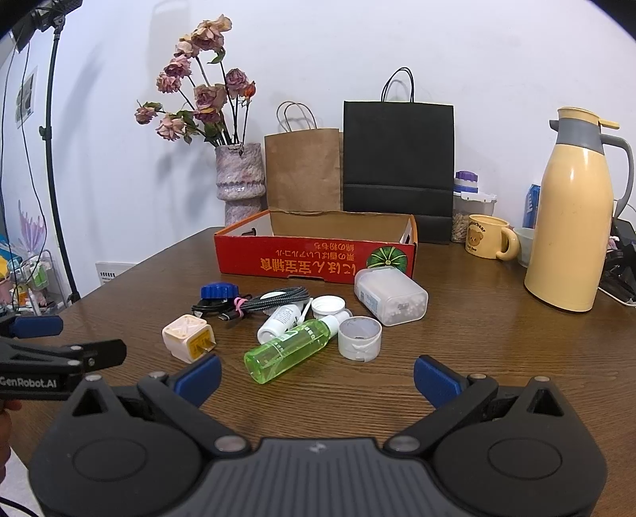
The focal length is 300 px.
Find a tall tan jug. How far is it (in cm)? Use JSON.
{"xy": [566, 232], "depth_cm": 31.3}
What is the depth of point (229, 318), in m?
0.335
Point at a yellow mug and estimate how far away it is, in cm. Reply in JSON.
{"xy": [489, 236], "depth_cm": 53.7}
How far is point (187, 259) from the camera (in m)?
0.598
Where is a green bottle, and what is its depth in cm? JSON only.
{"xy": [266, 361], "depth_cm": 24.9}
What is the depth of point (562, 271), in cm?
33.2
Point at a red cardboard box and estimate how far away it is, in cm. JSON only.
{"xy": [330, 246], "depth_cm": 43.1}
